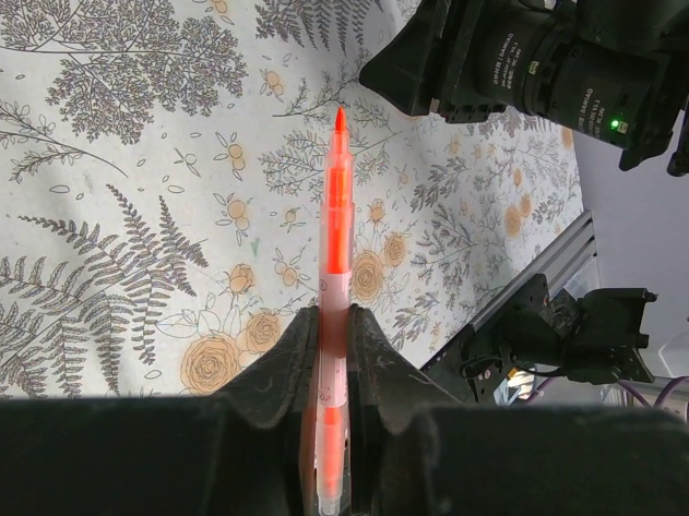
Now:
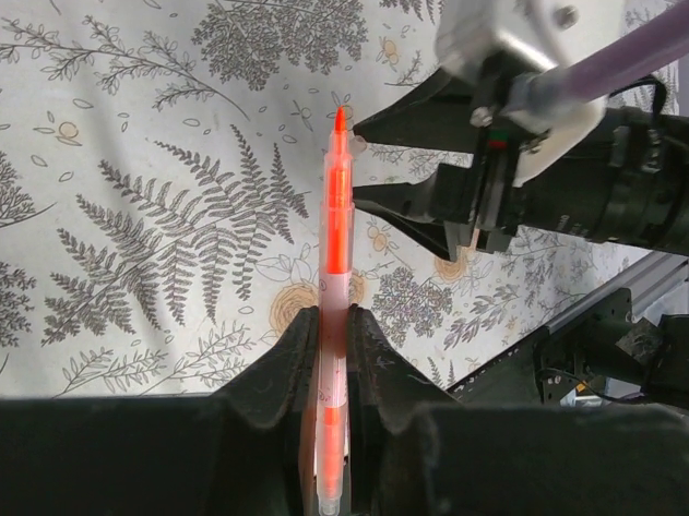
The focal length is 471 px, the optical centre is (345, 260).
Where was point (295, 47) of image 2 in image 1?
[168, 92]
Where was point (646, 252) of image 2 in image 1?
[555, 236]
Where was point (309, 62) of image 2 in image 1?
[186, 106]
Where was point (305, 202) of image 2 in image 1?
[202, 251]
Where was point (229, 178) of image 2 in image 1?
[113, 241]
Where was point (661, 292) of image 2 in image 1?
[573, 271]
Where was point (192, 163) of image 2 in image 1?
[67, 232]
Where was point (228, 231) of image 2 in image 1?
[120, 297]
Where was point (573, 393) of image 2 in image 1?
[505, 381]
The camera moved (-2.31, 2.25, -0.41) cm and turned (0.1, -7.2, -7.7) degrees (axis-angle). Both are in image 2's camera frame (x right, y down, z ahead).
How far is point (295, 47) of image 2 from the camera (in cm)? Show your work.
Match in image 1: (168, 92)
Lens distortion: small
Corrected for the turn = (168, 92) rotated by (-0.1, 7.2, 7.7) degrees = (256, 81)
Disparity in x = 256 - 295 = -39 px
Pixels from centre = 256 - 345 = -89 px
Depth = (focal length * move right - pixels from centre * move ahead) / disparity = (471 * (-2.31) - (-89) * (-0.41)) / (-39) = (-1088.01 - 36.49) / (-39) = -1124.5 / (-39) = 28.8 cm
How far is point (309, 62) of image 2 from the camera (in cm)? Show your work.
Match in image 1: (186, 106)
Lens distortion: small
Corrected for the turn = (186, 106) rotated by (-0.1, 7.2, 7.7) degrees = (270, 96)
Disparity in x = 270 - 309 = -39 px
Pixels from centre = 270 - 345 = -75 px
Depth = (focal length * move right - pixels from centre * move ahead) / disparity = (471 * (-2.31) - (-75) * (-0.41)) / (-39) = (-1088.01 - 30.75) / (-39) = -1118.76 / (-39) = 28.7 cm
